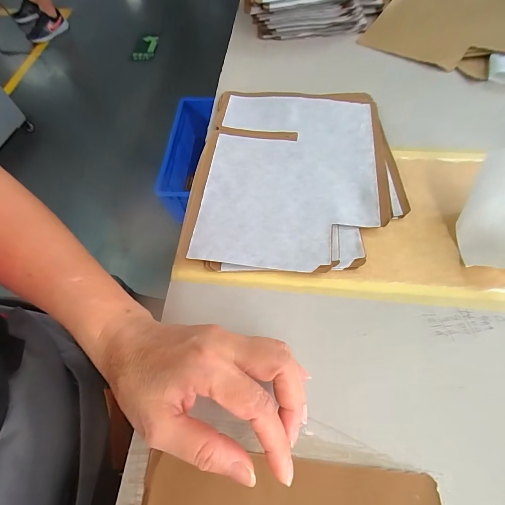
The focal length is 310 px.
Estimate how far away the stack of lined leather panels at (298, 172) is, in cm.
32.9
